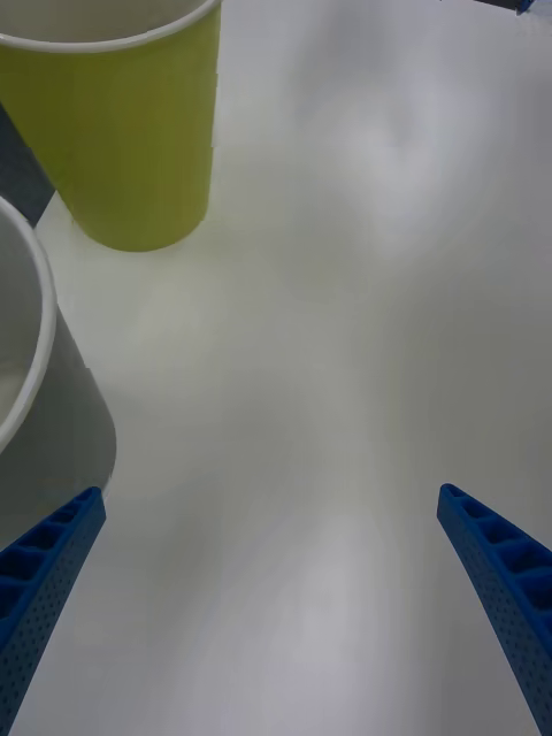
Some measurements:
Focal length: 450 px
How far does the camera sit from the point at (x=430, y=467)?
~424 mm

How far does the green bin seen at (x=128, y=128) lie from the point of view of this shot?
~337 mm

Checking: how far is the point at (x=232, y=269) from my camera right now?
~495 mm

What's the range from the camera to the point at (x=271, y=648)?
~356 mm

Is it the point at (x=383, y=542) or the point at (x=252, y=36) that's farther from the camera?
the point at (x=252, y=36)

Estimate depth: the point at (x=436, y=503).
~411 mm

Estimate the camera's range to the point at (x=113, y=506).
~388 mm

